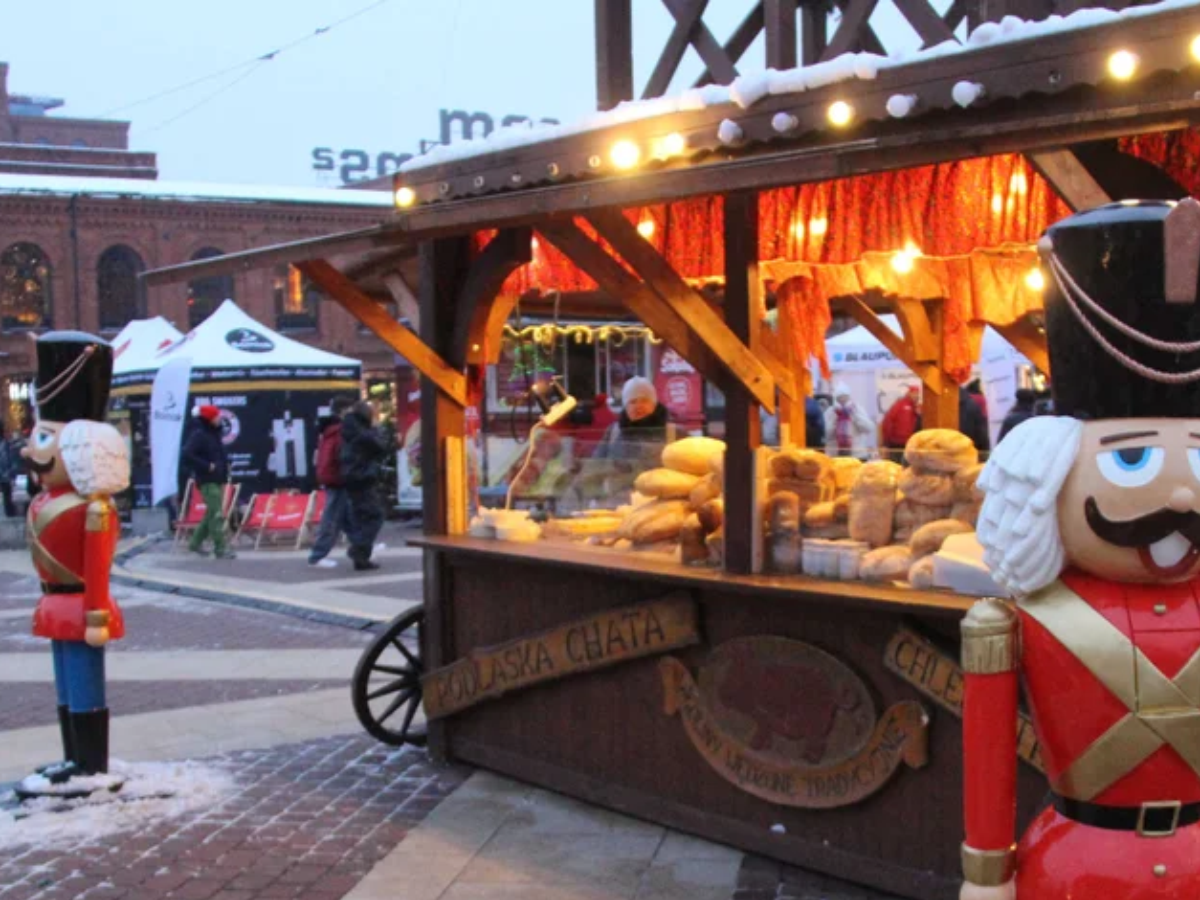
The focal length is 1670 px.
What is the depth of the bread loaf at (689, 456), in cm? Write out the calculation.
Endpoints: (661, 456), (723, 456)
Real span ≈ 31.4 cm
Span in the image = 723 - 661 = 62 px
Depth = focal length · real span / span in the image = 1670 · 31.4 / 62 = 845.8 cm
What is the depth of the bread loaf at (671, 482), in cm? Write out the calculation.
Endpoints: (636, 477), (693, 490)
Real span ≈ 28.9 cm
Span in the image = √((693 - 636)² + (490 - 477)²) = 58 px
Depth = focal length · real span / span in the image = 1670 · 28.9 / 58 = 832.1 cm
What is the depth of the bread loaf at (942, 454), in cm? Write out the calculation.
Endpoints: (904, 450), (977, 450)
Real span ≈ 29.9 cm
Span in the image = 977 - 904 = 73 px
Depth = focal length · real span / span in the image = 1670 · 29.9 / 73 = 684.0 cm
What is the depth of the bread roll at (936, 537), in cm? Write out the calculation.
Endpoints: (911, 552), (969, 523)
Real span ≈ 24.9 cm
Span in the image = √((969 - 911)² + (552 - 523)²) = 65 px
Depth = focal length · real span / span in the image = 1670 · 24.9 / 65 = 639.7 cm
